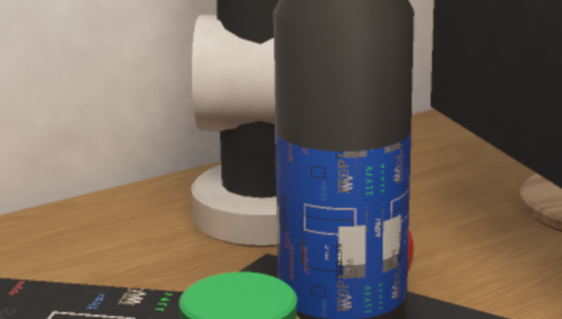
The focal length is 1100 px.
depth from camera for the bottle @ (x=344, y=139)
Reply in plain English.
67.0 centimeters, roughly.
For point (x=220, y=305) and point (x=153, y=143), which is farther from the camera? Reply in plain English.
Point (x=153, y=143) is deeper.
Estimate the camera's range to point (x=349, y=278). Reply in plain English.
The depth is 70.3 centimeters.
Is point (x=370, y=235) more remote from the camera than point (x=236, y=77)?
nope
What's the camera's distance to point (x=215, y=255)? Reply in plain English.
Looks like 90.8 centimeters.
Depth estimate for point (x=545, y=141), please. Reply in plain English.
Close to 74.2 centimeters.
